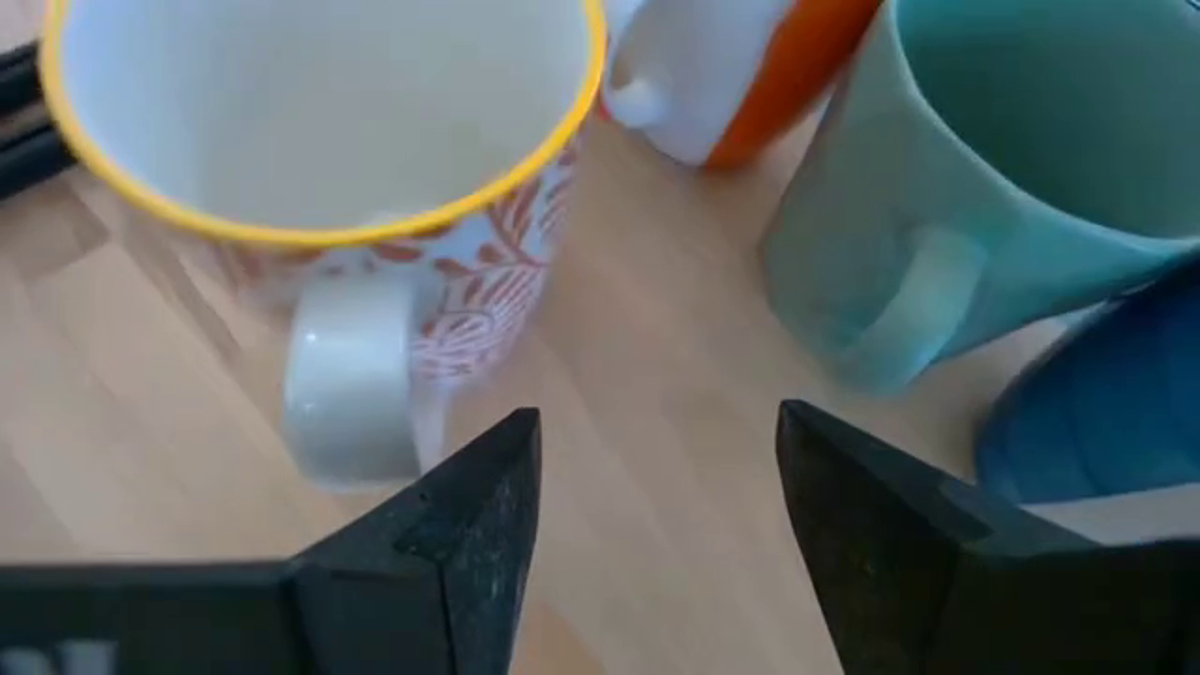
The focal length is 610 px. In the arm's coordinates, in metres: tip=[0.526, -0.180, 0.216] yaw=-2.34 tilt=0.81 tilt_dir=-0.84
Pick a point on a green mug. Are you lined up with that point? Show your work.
Green mug: pixel (994, 197)
Going straight down, the gripper lands at: (594, 565)
Offset right in the image ≈ 0.074 m
Offset up in the image ≈ 0.053 m
Image right, in the arm's axes = (cos(yaw), sin(yaw)) = (cos(-2.34), sin(-2.34)) = (-0.696, -0.718)
Image up, in the arm's axes = (-sin(yaw), cos(yaw)) = (0.718, -0.696)
Move = offset right · image right + offset up · image up = 0.074 · (-0.696, -0.718) + 0.053 · (0.718, -0.696) = (-0.013, -0.090) m
New position = tip + move = (0.526, -0.180) + (-0.013, -0.090) = (0.513, -0.270) m
Length of the move = √((-0.013)² + (-0.090)²) = 0.091 m
Lined up (within 0.02 m)? 0.091 ≥ 0.02, so no
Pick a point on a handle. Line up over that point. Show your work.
Handle: pixel (940, 315)
Going straight down, the gripper lands at: (594, 565)
Offset right in the image ≈ 0.070 m
Offset up in the image ≈ 0.037 m
Image right, in the arm's axes = (cos(yaw), sin(yaw)) = (cos(-2.34), sin(-2.34)) = (-0.696, -0.718)
Image up, in the arm's axes = (-sin(yaw), cos(yaw)) = (0.718, -0.696)
Move = offset right · image right + offset up · image up = 0.070 · (-0.696, -0.718) + 0.037 · (0.718, -0.696) = (-0.022, -0.076) m
New position = tip + move = (0.526, -0.180) + (-0.022, -0.076) = (0.504, -0.256) m
Length of the move = √((-0.022)² + (-0.076)²) = 0.079 m
Lined up to begin with (within 0.02 m)? 0.079 ≥ 0.02, so no
